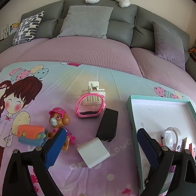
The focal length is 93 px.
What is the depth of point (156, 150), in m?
0.064
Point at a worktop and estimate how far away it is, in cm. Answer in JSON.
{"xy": [56, 90], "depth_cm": 22.1}
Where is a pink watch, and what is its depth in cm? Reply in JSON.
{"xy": [88, 105], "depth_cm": 21.2}
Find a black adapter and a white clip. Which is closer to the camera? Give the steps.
Black adapter: pixel (108, 124), depth: about 15.2 cm
White clip: pixel (93, 99), depth: about 21.3 cm
Comparison: 15.2 < 21.3
Answer: black adapter
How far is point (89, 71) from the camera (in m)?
0.286
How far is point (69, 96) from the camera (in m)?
0.216
